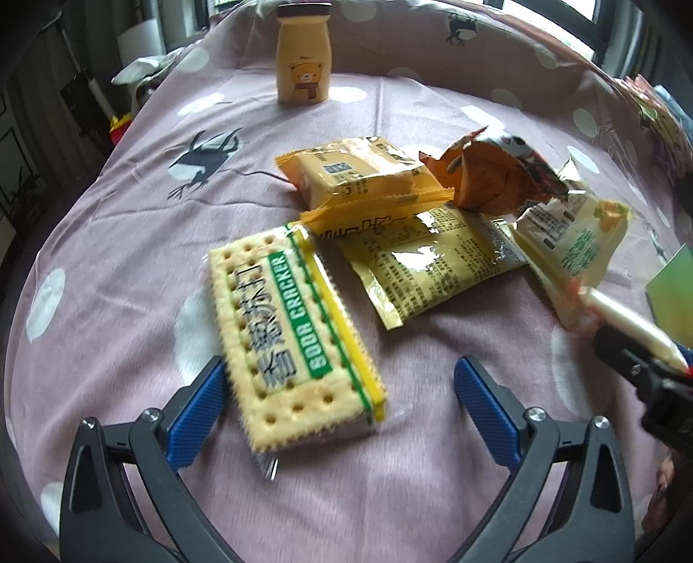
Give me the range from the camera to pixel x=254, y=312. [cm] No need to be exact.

around 11 centimeters

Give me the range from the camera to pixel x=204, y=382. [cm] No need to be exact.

around 9 centimeters

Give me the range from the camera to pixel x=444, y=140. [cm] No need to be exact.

around 22 centimeters

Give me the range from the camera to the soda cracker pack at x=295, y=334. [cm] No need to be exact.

around 10 centimeters

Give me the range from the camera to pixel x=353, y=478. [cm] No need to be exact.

around 8 centimeters

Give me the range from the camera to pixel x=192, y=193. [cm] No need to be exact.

around 17 centimeters

